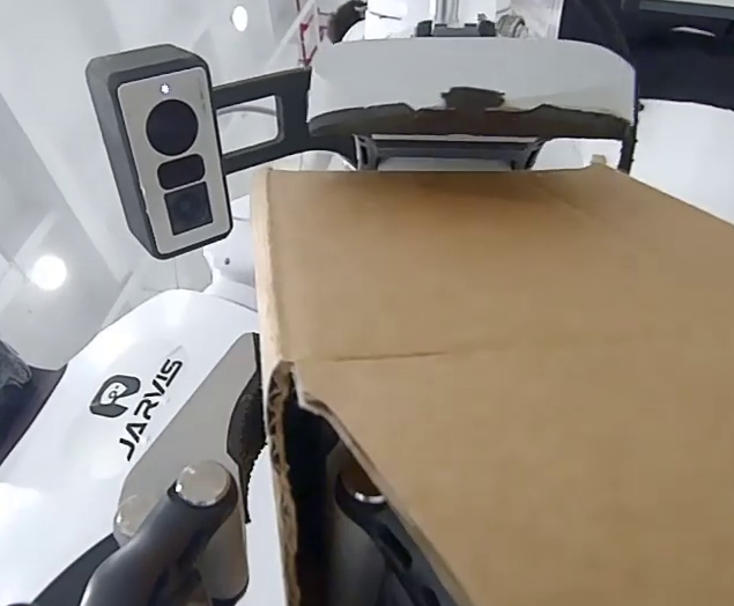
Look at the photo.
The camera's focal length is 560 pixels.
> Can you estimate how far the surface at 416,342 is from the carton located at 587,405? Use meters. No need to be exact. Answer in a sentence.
The distance from the carton located at 587,405 to the surface at 416,342 is 0.03 meters.
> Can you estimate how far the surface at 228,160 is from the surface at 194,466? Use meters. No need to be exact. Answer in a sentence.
The distance from the surface at 194,466 to the surface at 228,160 is 0.16 meters.
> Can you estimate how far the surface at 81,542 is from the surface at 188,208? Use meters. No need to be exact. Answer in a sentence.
The distance from the surface at 188,208 to the surface at 81,542 is 0.22 meters.
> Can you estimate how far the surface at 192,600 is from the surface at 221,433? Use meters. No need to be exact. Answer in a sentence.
The distance from the surface at 221,433 to the surface at 192,600 is 0.03 meters.
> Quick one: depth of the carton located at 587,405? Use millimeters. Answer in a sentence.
From the lens, the carton located at 587,405 is about 84 millimeters away.
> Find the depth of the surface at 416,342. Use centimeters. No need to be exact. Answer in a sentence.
The surface at 416,342 appears at a camera distance of 9 centimeters.
